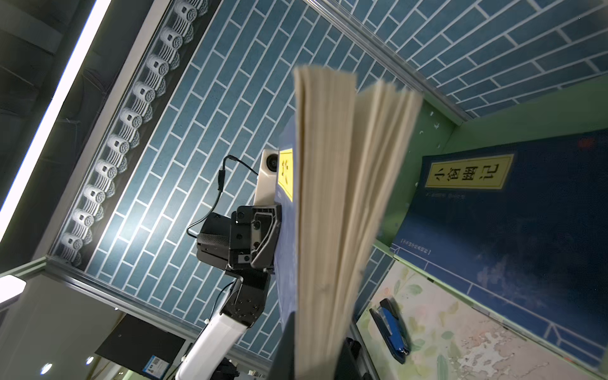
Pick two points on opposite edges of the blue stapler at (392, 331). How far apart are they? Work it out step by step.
True size ≈ 5.9 cm
Opposite edges: (382, 336), (403, 326)
Size in pixels = √((403 - 382)² + (336 - 326)²) = 23 px
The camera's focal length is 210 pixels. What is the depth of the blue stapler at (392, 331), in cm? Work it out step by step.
Distance = focal length · true size / size in pixels = 210 · 5.9 / 23 = 53.9 cm
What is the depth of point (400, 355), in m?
0.50
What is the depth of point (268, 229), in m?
0.22
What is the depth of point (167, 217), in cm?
65.4
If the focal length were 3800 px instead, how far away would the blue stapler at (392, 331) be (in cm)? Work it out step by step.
Distance = focal length · true size / size in pixels = 3800 · 5.9 / 23 = 974.8 cm
